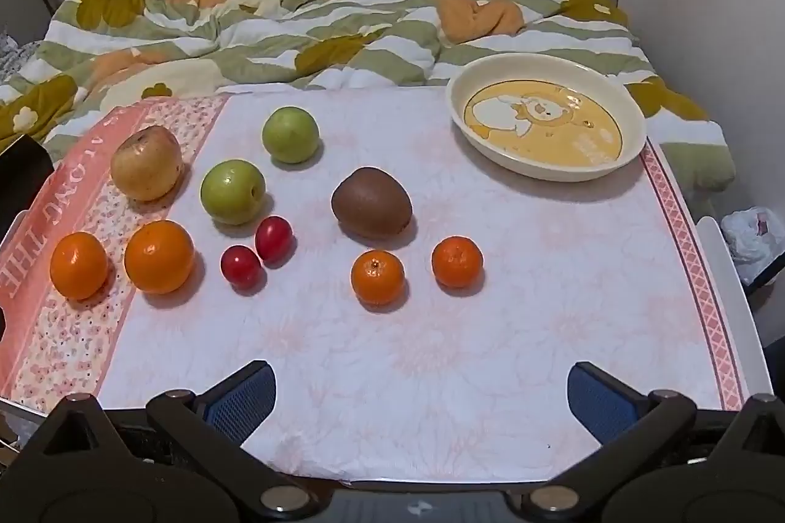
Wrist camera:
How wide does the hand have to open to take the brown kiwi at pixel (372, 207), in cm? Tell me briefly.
The brown kiwi at pixel (372, 207) is roughly 5.3 cm across.
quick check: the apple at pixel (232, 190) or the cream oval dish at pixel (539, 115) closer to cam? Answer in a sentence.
From the camera's viewpoint, the closer of the apple at pixel (232, 190) and the cream oval dish at pixel (539, 115) is the apple.
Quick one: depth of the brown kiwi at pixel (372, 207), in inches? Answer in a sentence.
Seen from the camera, the brown kiwi at pixel (372, 207) lies at a depth of 13.1 in.
